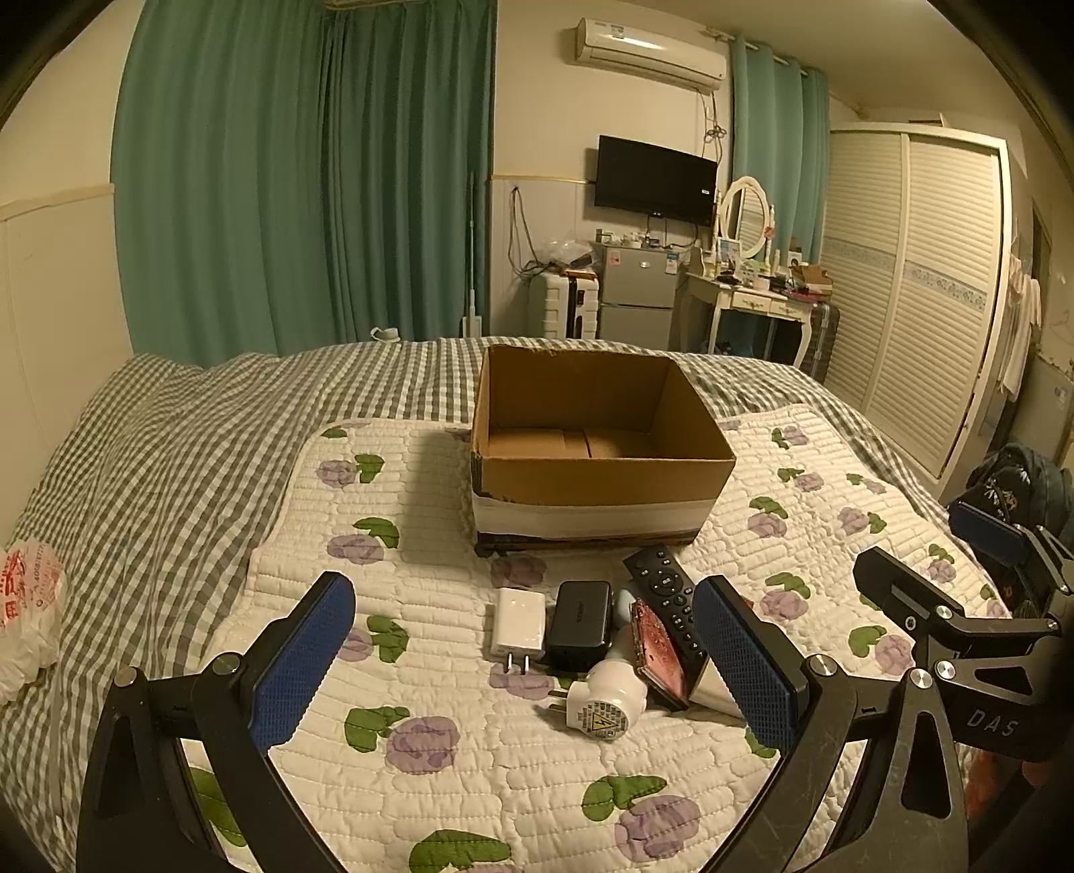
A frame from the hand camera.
distance from the white round plug located at [604, 702] to the white charger located at [519, 624] is roughly 103 millimeters
From the black remote located at [663, 583] to the pink phone located at [660, 649] it is 69 millimeters.
The physical width of the white charger located at [519, 624] comes out to 39 millimeters.
